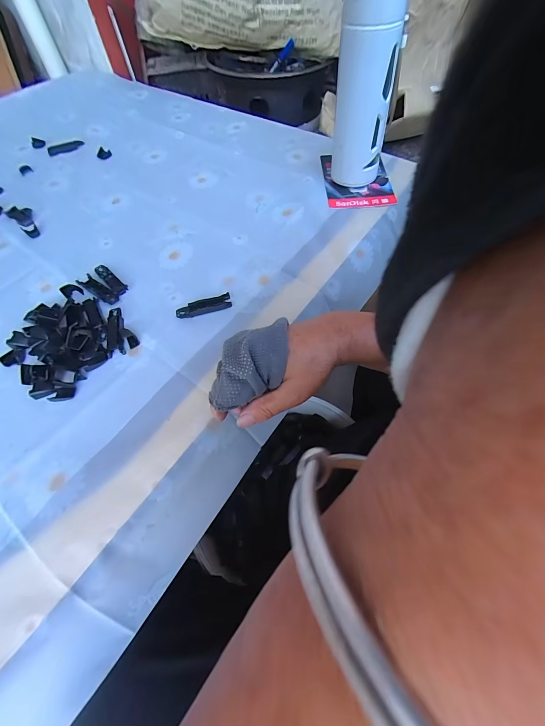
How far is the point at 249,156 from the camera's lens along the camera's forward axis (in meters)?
0.51

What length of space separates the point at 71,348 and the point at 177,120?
21.62 inches

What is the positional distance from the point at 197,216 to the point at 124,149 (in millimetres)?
271

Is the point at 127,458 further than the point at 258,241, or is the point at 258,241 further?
the point at 258,241

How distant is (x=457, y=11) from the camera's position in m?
0.60

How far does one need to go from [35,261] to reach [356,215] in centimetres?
45.0

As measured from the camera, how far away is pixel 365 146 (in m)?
0.41

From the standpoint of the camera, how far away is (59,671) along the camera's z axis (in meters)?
0.24

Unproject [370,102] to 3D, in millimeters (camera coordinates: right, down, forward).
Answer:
(124, -327, 366)

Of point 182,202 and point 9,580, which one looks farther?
point 182,202

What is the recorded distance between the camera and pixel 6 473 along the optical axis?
290 mm

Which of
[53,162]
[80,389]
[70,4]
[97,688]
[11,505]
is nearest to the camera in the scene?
[97,688]

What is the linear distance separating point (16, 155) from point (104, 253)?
1.200ft

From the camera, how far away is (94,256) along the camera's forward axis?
0.42m

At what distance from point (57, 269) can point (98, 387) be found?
0.20 m

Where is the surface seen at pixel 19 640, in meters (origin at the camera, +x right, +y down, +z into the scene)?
(-0.181, 0.199, 0.234)

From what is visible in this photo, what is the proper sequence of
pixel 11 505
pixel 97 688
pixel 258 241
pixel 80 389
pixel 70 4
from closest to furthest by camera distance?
pixel 97 688 < pixel 11 505 < pixel 80 389 < pixel 258 241 < pixel 70 4

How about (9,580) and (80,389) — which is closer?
(9,580)

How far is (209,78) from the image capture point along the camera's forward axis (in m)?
0.69

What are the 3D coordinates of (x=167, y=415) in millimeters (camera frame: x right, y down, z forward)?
(-102, 51, 307)

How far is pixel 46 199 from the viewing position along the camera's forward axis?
1.612ft

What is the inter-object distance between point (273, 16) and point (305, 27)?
0.231 feet

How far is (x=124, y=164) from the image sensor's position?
52.9cm
